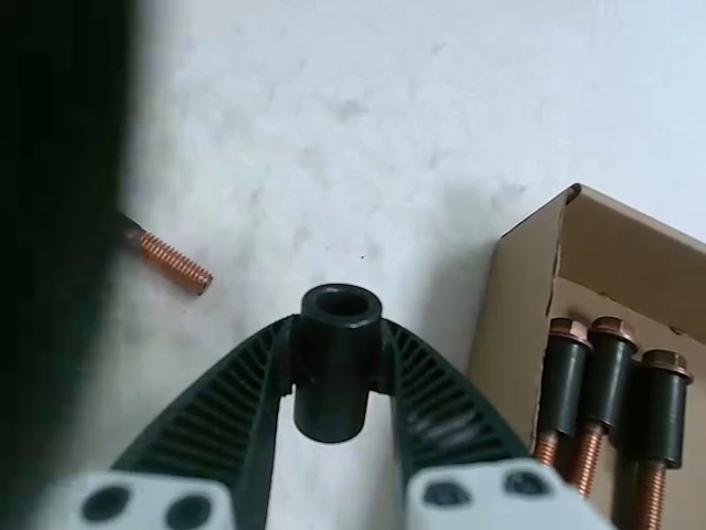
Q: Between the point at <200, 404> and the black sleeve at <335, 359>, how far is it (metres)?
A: About 0.035 m apart.
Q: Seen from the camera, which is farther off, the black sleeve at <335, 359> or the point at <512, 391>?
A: That would be the point at <512, 391>.
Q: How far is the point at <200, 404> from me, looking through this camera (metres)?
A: 0.098 m.
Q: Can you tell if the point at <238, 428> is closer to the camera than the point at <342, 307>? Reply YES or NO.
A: YES
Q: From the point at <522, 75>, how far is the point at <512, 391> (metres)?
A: I get 0.191 m.
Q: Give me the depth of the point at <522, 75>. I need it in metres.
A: Around 0.279 m.
